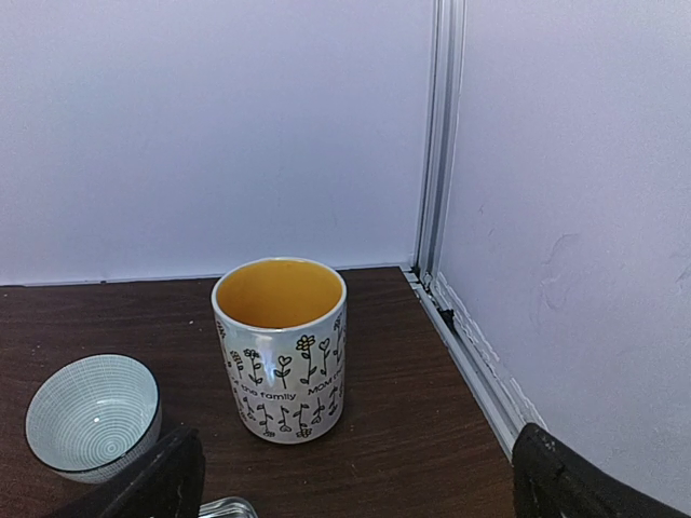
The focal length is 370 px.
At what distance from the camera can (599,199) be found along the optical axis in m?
0.228

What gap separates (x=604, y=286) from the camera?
9.03 inches

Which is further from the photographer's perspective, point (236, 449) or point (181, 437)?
point (236, 449)

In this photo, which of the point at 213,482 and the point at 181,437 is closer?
the point at 181,437

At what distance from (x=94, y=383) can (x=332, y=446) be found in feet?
0.652

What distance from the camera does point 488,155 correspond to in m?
0.373

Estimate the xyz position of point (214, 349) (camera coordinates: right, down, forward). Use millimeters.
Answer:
(-139, 94, 347)

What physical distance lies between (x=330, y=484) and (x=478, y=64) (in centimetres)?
43.6

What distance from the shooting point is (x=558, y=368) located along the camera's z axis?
278 mm

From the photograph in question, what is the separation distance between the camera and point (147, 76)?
363 mm

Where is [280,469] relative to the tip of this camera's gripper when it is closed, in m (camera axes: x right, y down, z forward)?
(-0.053, 0.101, 0.141)

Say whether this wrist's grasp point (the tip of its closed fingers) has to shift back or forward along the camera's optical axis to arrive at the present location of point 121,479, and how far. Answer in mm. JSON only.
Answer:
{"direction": "back", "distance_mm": 32}

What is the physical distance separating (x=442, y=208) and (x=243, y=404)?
1.188 ft

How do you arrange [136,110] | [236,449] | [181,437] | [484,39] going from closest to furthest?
[181,437] → [236,449] → [484,39] → [136,110]

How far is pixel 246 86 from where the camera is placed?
396 millimetres

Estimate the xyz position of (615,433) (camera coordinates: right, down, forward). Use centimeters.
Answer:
(20.1, 13.4, 20.5)

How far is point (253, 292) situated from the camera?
0.852 ft

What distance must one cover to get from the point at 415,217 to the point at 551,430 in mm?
334

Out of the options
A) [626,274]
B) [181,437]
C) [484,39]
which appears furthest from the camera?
[484,39]

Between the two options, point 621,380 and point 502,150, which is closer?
point 621,380

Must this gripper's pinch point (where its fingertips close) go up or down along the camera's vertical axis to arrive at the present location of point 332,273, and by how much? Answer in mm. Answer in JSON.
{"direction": "up", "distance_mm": 43}

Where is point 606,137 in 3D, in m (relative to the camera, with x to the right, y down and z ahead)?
(0.187, -0.087, 0.213)

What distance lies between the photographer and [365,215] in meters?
0.500

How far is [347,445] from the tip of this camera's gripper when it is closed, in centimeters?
18.8

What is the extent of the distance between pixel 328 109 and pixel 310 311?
10.70 inches

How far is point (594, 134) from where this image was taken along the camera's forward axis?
0.224 meters

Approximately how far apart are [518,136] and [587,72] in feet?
0.349
